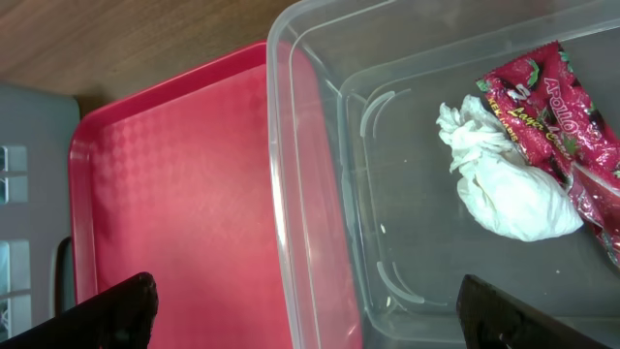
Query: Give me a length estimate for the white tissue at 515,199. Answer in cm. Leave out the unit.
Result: 8.5
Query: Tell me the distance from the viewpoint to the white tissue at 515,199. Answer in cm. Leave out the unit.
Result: 15.8
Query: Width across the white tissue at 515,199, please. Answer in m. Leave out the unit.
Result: 0.038
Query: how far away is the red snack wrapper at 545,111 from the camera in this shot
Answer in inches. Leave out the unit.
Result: 6.8
